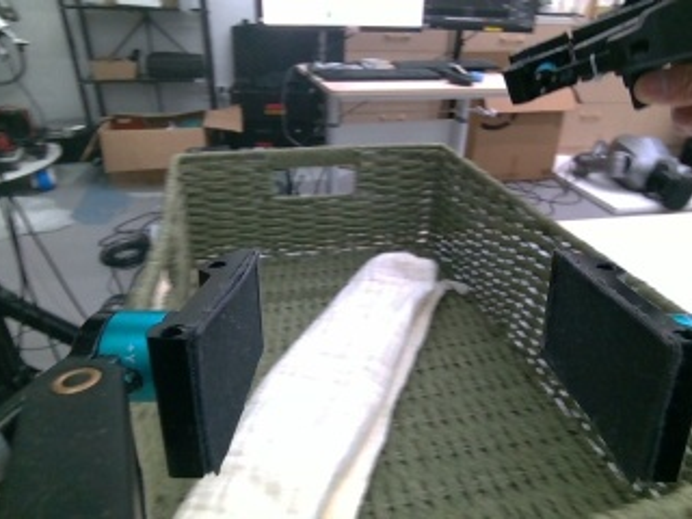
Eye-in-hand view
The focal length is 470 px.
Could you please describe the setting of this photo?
It looks like a cluttered workshop or lab with desks, shelves and equipment.
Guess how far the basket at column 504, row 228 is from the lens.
Approximately 36.0 centimetres.
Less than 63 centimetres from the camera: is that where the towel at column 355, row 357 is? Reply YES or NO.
YES
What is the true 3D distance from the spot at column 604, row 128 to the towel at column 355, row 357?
Somewhere around 312.4 centimetres.
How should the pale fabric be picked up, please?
Pinch a fold gently and lift
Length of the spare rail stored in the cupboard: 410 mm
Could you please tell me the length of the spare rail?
410 mm
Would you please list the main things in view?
Woven basket, white cloth, gripper jaws, cardboard boxes, desk, shelves, screens
